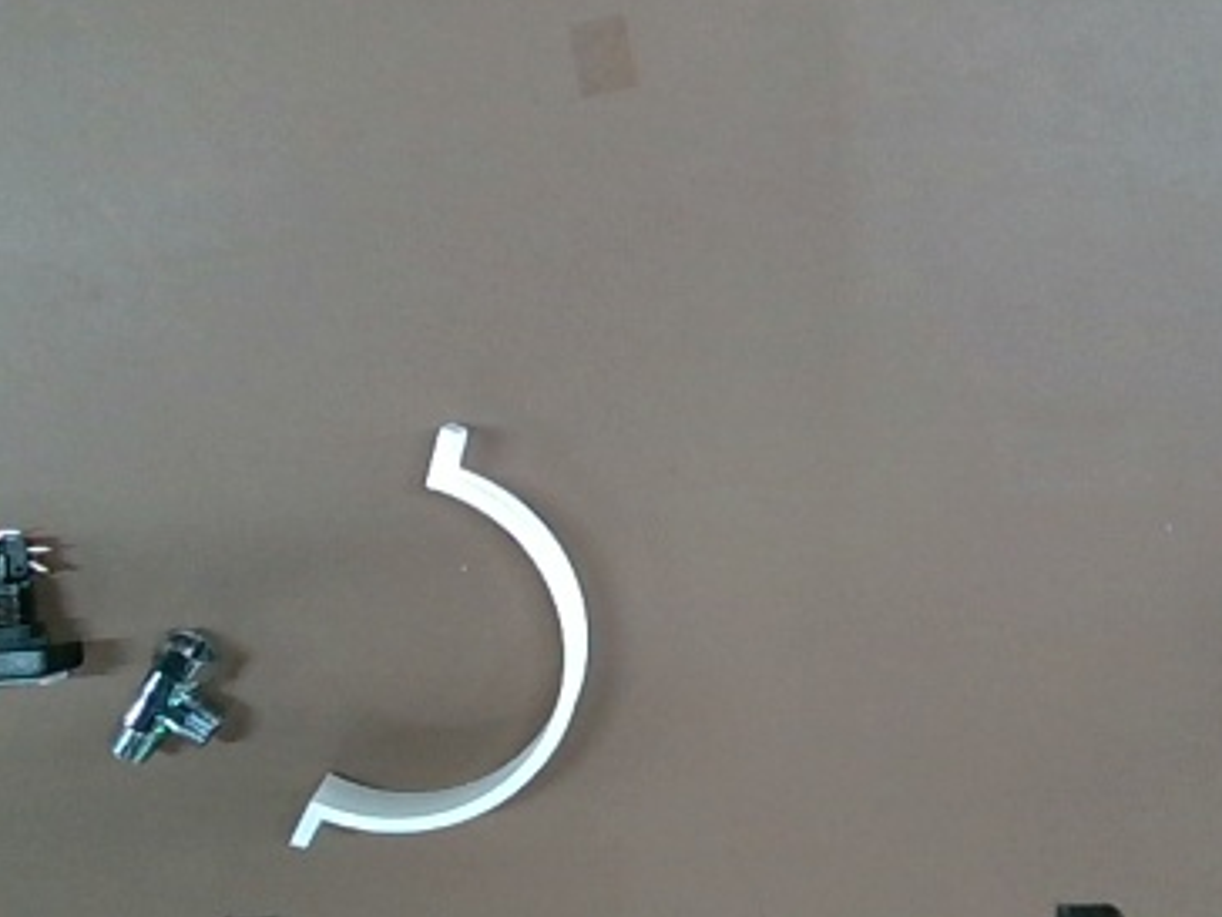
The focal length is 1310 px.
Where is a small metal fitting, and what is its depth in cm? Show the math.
Location: (169, 707)
Edges: (153, 755), (213, 646)
Size in pixels = sqrt((213 - 153)**2 + (755 - 646)**2) = 124 px
Real size ~ 5.3 cm
Distance from the camera = focal length * real size / size in pixels = 1310 * 5.3 / 124 = 56.0 cm
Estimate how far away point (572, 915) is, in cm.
58.7
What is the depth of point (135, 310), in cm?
54.7
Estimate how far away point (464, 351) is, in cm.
55.2
